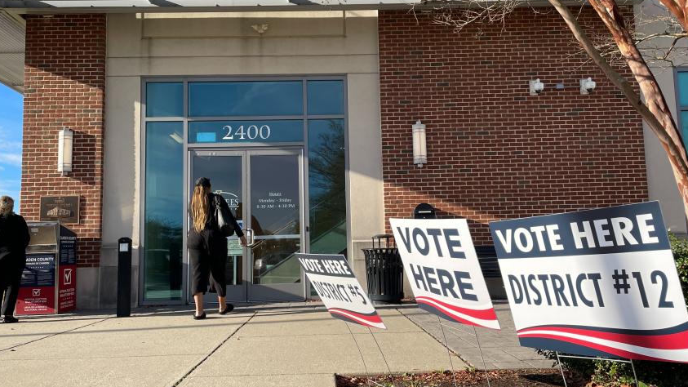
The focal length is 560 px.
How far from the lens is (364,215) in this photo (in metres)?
9.44

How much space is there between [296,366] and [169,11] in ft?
22.7

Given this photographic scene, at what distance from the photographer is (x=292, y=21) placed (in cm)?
975

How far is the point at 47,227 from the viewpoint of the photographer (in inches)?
344

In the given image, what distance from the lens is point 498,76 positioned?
966cm

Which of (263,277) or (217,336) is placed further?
(263,277)

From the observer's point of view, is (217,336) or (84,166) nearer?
(217,336)

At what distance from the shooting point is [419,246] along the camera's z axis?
357cm

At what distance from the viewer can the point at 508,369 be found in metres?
4.31

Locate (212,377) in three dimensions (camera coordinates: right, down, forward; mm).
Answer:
(-993, 1389, 4190)

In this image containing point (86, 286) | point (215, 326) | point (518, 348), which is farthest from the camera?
point (86, 286)

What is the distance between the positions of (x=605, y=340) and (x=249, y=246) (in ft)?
23.4

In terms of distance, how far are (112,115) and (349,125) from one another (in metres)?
4.08

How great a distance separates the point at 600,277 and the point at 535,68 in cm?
775

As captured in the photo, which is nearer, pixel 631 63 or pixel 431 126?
pixel 631 63

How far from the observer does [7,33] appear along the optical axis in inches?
417

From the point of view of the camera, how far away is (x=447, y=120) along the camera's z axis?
9532 millimetres

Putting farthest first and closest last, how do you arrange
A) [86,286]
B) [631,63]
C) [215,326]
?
[86,286] → [215,326] → [631,63]

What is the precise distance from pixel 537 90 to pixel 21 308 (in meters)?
8.84

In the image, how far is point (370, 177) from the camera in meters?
9.50

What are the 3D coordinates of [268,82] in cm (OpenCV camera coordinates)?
(-133, -197, 978)

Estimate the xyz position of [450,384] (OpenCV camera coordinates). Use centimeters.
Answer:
(75, 134, 394)

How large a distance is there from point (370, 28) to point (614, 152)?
4696mm
